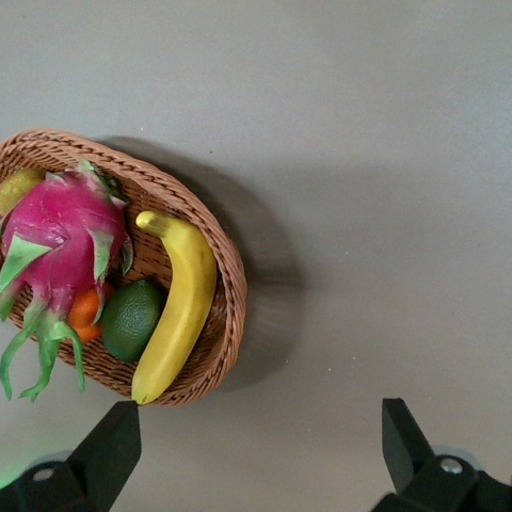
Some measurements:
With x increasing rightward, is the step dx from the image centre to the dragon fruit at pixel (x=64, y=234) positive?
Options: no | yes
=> no
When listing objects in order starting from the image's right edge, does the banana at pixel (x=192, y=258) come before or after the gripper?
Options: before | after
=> after
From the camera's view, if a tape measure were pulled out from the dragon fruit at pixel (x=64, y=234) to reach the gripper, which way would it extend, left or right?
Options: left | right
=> right
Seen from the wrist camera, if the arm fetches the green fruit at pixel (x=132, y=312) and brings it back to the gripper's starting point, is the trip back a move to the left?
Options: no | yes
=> no
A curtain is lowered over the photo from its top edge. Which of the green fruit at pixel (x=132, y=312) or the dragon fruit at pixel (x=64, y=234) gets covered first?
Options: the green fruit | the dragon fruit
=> the dragon fruit
